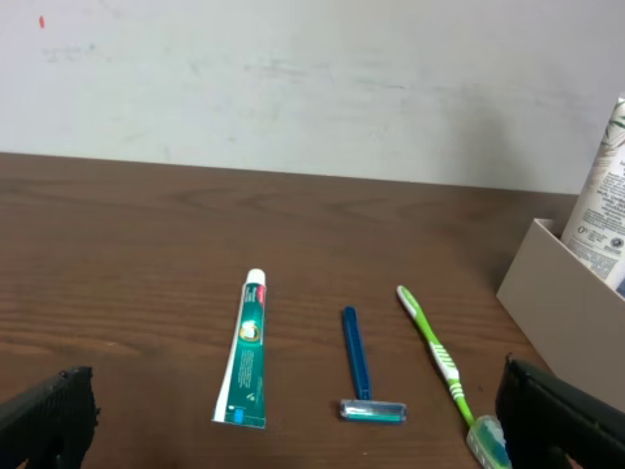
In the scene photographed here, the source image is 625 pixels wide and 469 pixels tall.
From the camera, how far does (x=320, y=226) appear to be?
0.505 metres

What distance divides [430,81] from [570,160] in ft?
0.923

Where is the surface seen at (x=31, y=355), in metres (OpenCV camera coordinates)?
(-0.198, 0.085, 0.284)

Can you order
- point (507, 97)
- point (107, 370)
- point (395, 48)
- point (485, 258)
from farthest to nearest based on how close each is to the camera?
point (507, 97), point (395, 48), point (485, 258), point (107, 370)

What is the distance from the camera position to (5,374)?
268mm

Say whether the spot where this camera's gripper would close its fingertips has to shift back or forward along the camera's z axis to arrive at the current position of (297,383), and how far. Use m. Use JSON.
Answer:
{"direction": "forward", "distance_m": 0.208}

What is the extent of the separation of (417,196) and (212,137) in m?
0.302

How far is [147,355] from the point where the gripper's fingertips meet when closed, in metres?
0.242

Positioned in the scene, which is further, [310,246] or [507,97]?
[507,97]

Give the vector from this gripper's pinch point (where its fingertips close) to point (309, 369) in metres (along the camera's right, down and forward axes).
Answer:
(0.004, 0.067, 0.222)

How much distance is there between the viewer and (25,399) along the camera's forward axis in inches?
2.81

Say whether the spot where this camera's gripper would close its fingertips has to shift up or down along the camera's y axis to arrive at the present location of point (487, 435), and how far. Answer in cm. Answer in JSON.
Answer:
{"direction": "down", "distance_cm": 9.3}

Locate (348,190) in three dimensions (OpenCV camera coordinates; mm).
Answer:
(49, -61, 600)

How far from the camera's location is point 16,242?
15.24 inches

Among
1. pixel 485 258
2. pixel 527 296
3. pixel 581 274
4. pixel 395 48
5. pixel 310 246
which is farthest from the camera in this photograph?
pixel 395 48

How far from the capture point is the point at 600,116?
648 mm

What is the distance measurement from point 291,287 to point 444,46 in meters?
0.385

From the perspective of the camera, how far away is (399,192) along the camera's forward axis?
62.2 cm

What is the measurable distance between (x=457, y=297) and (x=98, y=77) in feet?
1.615

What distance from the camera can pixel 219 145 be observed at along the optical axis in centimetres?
58.2

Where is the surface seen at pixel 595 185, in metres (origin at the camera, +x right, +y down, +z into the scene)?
(0.217, -0.038, 0.335)

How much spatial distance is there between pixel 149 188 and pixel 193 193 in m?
0.056

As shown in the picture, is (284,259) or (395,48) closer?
(284,259)

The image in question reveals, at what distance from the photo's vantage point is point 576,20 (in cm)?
56.5

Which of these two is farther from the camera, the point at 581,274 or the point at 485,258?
the point at 485,258

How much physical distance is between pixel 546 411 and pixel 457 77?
578 mm

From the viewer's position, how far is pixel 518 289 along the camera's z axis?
40.3 cm
